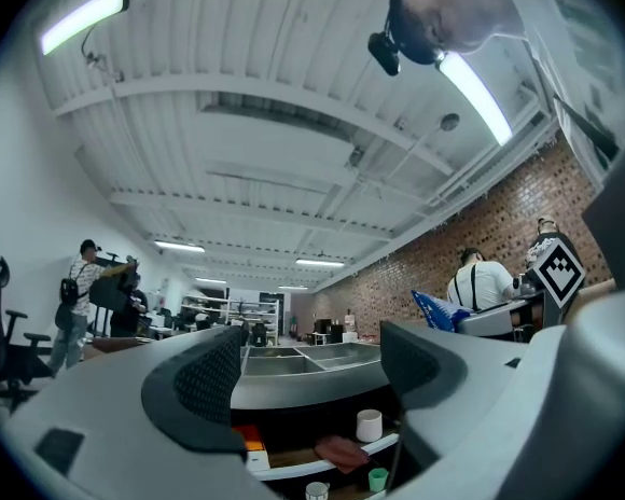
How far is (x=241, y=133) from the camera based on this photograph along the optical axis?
1.15 m

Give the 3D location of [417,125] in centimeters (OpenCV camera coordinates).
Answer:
(111.9, -132.4, 127.9)

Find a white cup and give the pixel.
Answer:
[369, 425]

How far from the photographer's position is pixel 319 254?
174.69 inches

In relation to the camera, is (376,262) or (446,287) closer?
(446,287)

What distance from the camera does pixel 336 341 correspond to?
14.264 feet

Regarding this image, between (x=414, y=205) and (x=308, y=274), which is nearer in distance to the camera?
(x=414, y=205)

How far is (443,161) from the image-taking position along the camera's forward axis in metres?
1.56

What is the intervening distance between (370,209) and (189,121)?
2866 millimetres

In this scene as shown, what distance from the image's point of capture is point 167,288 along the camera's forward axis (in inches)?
142.95

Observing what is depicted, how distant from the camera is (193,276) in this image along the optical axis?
4.08 meters

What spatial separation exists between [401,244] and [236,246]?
3.96 meters

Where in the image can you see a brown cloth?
(344, 452)

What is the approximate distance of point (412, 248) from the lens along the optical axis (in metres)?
2.86

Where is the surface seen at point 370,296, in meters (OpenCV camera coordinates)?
(1.441, 1.186, 3.874)

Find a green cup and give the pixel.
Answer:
[376, 480]

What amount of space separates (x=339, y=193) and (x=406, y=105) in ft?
4.77

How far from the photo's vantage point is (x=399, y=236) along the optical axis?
3.21m

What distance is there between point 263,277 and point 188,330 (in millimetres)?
3290

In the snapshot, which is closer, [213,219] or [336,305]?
[213,219]
